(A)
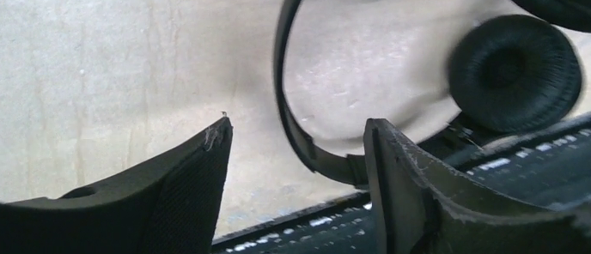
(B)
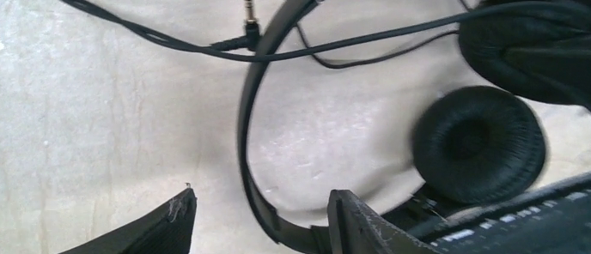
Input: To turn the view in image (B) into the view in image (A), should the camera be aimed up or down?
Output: down
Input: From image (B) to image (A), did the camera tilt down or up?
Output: down
